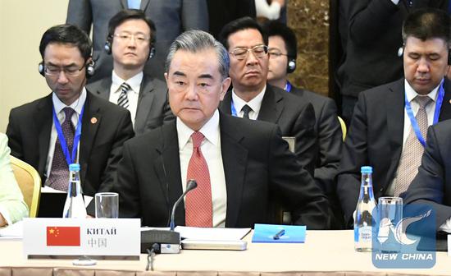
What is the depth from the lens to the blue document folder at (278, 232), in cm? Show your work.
Edges: (253, 233), (306, 234)
Actual size across the view: about 18.4 cm
Size in the image = sqrt((306 - 253)^2 + (234 - 233)^2) = 53 px
Focal length: about 1860 px
Distance = focal length * actual size / size in the image = 1860 * 18.4 / 53 = 645.7 cm
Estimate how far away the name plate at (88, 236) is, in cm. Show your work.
Edges: (22, 238), (140, 238)
Actual size across the view: about 35.3 cm
Size in the image = 140 - 22 = 118 px
Distance = focal length * actual size / size in the image = 1860 * 35.3 / 118 = 556.4 cm
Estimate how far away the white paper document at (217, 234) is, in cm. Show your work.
Edges: (174, 230), (249, 232)
Actual size across the view: about 25.6 cm
Size in the image = sqrt((249 - 174)^2 + (232 - 230)^2) = 75 px
Distance = focal length * actual size / size in the image = 1860 * 25.6 / 75 = 634.9 cm
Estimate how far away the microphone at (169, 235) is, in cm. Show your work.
Edges: (190, 180), (170, 253)
Actual size across the view: about 23.9 cm
Size in the image = sqrt((190 - 170)^2 + (253 - 180)^2) = 76 px
Distance = focal length * actual size / size in the image = 1860 * 23.9 / 76 = 584.9 cm
